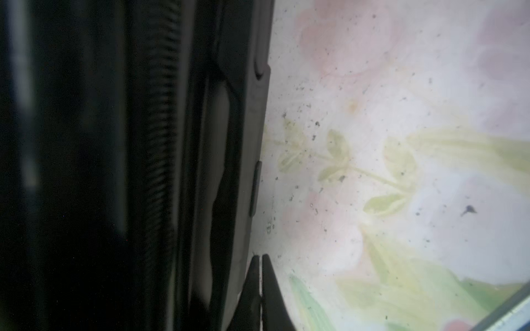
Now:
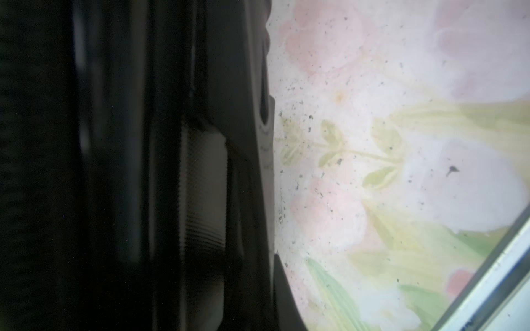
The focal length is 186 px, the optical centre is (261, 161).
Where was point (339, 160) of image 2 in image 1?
[342, 177]
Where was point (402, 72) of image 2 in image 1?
[430, 89]
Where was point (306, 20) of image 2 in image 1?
[328, 11]
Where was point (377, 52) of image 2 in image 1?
[405, 61]
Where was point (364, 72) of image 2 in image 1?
[386, 83]
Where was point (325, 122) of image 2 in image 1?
[332, 132]
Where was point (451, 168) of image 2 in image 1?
[468, 208]
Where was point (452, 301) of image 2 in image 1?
out of view
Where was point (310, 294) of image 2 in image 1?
[289, 313]
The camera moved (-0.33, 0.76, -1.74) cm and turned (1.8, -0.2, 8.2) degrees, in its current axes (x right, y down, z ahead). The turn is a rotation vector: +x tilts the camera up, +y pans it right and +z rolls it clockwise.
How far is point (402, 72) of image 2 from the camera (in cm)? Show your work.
Same point in image 1: (430, 89)
Lens distortion: small, but non-square pixels can throw off triangulation
Depth ≈ 13.3 cm
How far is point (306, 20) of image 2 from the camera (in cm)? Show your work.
Same point in image 1: (328, 11)
Lens distortion: small, but non-square pixels can throw off triangulation
Depth ≈ 15.0 cm
